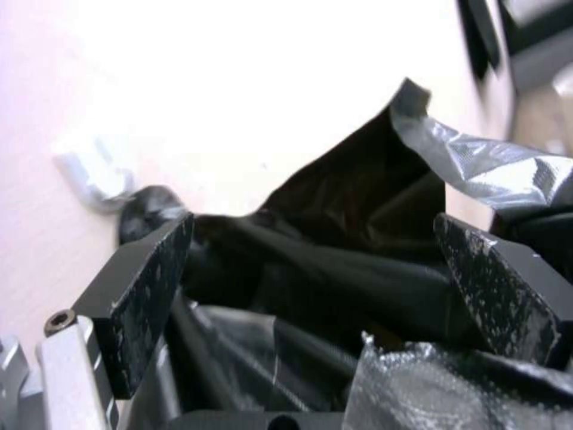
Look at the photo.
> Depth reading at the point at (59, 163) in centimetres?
22.6 cm
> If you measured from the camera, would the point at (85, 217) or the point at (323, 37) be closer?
the point at (85, 217)
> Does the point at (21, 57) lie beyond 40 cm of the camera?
no
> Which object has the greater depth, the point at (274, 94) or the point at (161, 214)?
the point at (274, 94)
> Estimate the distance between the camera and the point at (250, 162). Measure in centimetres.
34.8 cm
